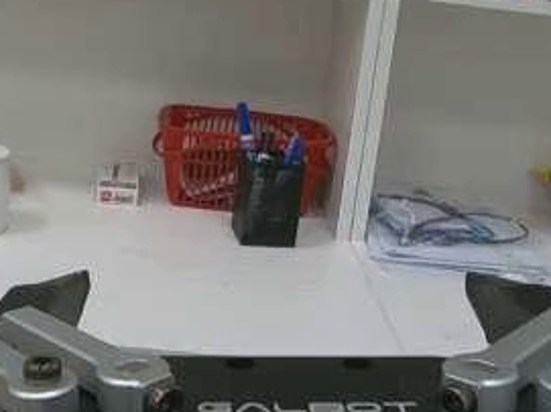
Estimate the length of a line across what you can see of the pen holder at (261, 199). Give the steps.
Physical size ≈ 8.0 cm
Edge pixels: (236, 197), (299, 204)
Size in the image = √((299 − 236)² + (204 − 197)²) = 63 px
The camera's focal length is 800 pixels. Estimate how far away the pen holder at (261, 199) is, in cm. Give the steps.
Depth = focal length × physical size ÷ size in the image = 800 × 8.0 ÷ 63 = 101.6 cm
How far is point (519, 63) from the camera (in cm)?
128.1
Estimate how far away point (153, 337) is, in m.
0.743
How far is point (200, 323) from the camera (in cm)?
78.8
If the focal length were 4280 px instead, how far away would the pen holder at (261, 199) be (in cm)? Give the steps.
Depth = focal length × physical size ÷ size in the image = 4280 × 8.0 ÷ 63 = 543.5 cm
